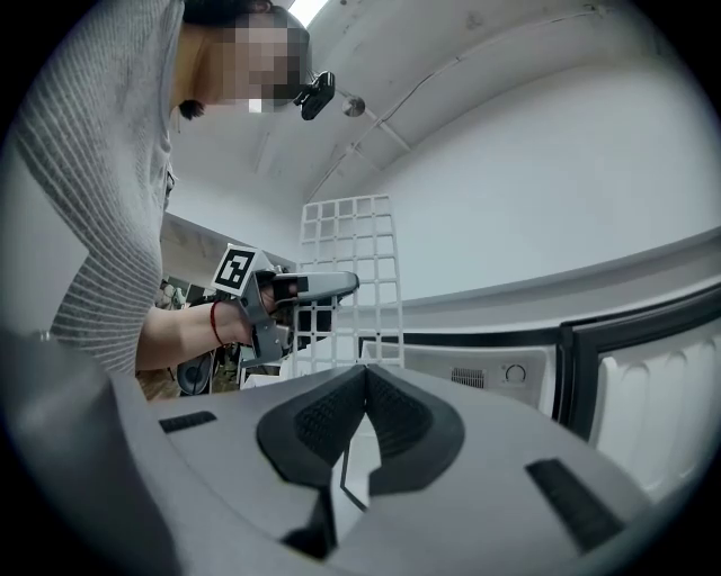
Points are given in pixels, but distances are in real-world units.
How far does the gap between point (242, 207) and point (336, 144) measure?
1.542m

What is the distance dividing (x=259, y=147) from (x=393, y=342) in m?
2.927

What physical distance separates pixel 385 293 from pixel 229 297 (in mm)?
1121

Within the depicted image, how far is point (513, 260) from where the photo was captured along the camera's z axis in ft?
2.174

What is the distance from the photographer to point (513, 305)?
27.14 inches

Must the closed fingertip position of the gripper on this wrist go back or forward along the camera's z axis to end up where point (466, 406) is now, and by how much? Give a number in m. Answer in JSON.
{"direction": "back", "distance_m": 0.052}

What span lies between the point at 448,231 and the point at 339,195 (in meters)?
1.971

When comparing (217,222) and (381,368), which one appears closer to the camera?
(381,368)

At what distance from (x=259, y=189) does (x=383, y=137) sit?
6.360 feet

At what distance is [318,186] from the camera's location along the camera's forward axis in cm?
229.2

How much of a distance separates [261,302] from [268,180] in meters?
3.051

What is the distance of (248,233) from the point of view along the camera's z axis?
202.2 cm

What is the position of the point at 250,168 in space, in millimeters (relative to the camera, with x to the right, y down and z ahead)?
(-1805, -1793, 2143)

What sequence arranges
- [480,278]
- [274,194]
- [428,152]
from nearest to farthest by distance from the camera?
[480,278]
[428,152]
[274,194]

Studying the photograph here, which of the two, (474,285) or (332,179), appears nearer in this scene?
(474,285)

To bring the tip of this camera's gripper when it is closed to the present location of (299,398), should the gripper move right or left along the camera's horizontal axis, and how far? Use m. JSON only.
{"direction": "left", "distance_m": 0.021}

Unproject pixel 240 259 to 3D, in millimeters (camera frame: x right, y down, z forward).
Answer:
(-153, -26, 184)

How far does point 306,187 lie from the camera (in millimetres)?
2579

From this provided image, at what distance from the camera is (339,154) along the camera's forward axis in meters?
1.906

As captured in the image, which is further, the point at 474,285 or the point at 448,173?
the point at 448,173

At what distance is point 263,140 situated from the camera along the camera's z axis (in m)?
1.708

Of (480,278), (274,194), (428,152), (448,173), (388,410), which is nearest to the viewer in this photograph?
(388,410)

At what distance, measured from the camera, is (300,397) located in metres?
0.065

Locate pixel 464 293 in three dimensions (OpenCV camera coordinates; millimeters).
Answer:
(541, 69, 839)

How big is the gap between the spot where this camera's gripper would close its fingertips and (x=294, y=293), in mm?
122

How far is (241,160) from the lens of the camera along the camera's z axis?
2.046 m

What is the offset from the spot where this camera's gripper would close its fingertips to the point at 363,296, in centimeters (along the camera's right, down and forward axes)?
(0.3, 8.3, 132.8)
